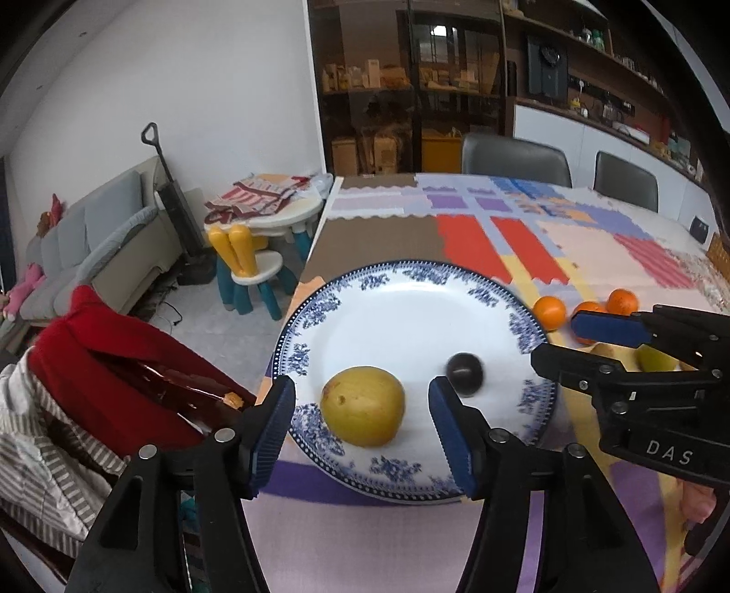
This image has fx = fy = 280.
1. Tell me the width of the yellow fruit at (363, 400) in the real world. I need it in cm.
4.5 centimeters, roughly.
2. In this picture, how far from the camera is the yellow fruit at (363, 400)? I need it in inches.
Close to 5.4 inches.
